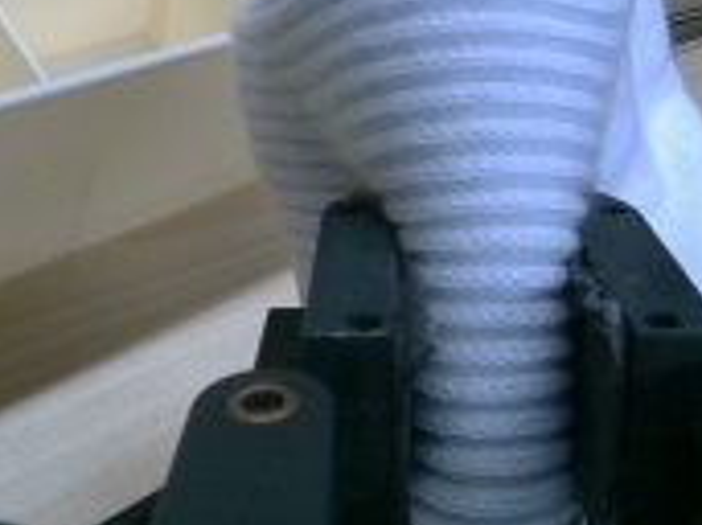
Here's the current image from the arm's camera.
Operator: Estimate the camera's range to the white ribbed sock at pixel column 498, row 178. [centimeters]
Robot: The camera is 9.0cm from the white ribbed sock at pixel column 498, row 178.
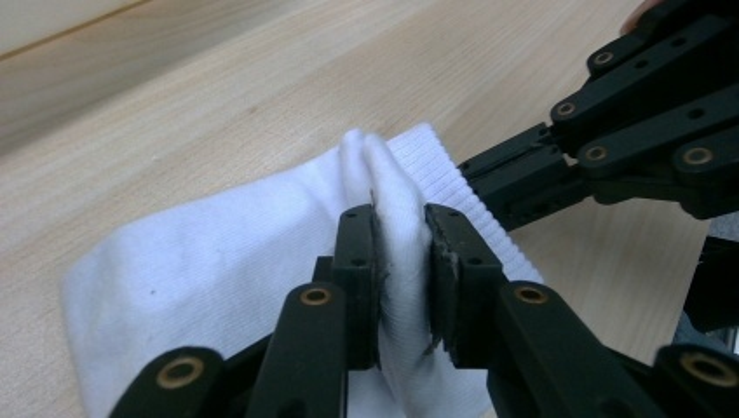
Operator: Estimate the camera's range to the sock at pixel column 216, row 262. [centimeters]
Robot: The camera is 9.8cm from the sock at pixel column 216, row 262.
